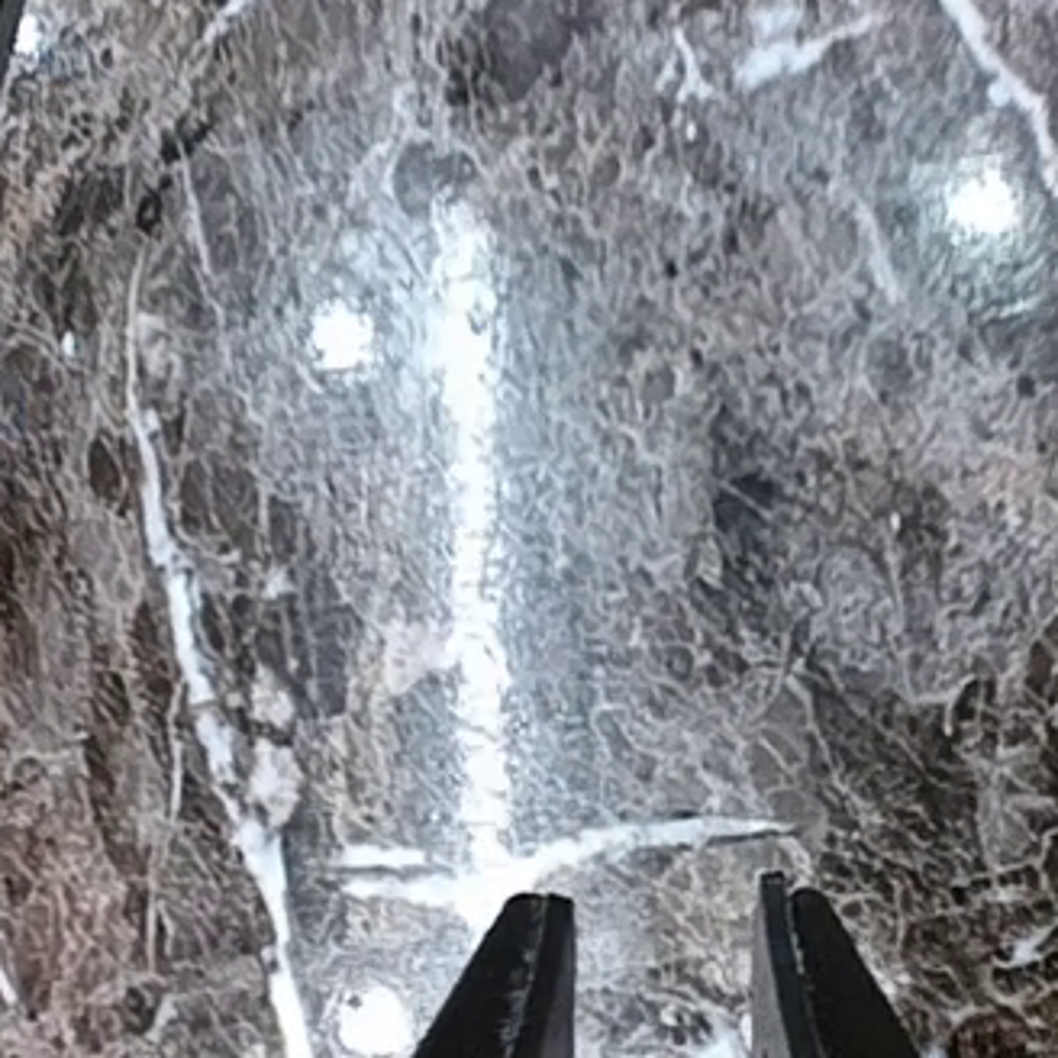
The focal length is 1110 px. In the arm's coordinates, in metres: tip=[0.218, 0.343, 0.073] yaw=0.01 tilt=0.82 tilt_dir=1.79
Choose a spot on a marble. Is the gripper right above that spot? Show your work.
Marble: pixel (795, 253)
Going straight down, the gripper lands at: (754, 876)
Offset right in the picture ~ 0.009 m
Offset up in the picture ~ 0.095 m
Picture right, in the arm's axes = (cos(yaw), sin(yaw)) = (cos(0.01), sin(0.01)) = (1.000, 0.010)
Picture up, in the arm's axes = (-sin(yaw), cos(yaw)) = (-0.010, 1.000)
Move = offset right * picture right + offset up * picture up = 0.009 * (1.000, 0.010) + 0.095 * (-0.010, 1.000) = (0.008, 0.095) m
Target = tip + move = (0.218, 0.343) + (0.008, 0.095) = (0.226, 0.438) m
Distance to move = sqrt(0.008**2 + 0.095**2) = 0.095 m
Lined up (within 0.02 m)? 0.095 >= 0.02, so no
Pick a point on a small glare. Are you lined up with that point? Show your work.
Small glare: pixel (343, 333)
Going straight down, the gripper lands at: (754, 876)
Offset right in the picture ~ -0.072 m
Offset up in the picture ~ 0.090 m
Picture right, in the arm's axes = (cos(yaw), sin(yaw)) = (cos(0.01), sin(0.01)) = (1.000, 0.010)
Picture up, in the arm's axes = (-sin(yaw), cos(yaw)) = (-0.010, 1.000)
Move = offset right * picture right + offset up * picture up = -0.072 * (1.000, 0.010) + 0.090 * (-0.010, 1.000) = (-0.073, 0.089) m
Target = tip + move = (0.218, 0.343) + (-0.073, 0.089) = (0.145, 0.432) m
Distance to move = sqrt((-0.073)**2 + 0.089**2) = 0.115 m
Lined up (within 0.02 m)? 0.115 >= 0.02, so no
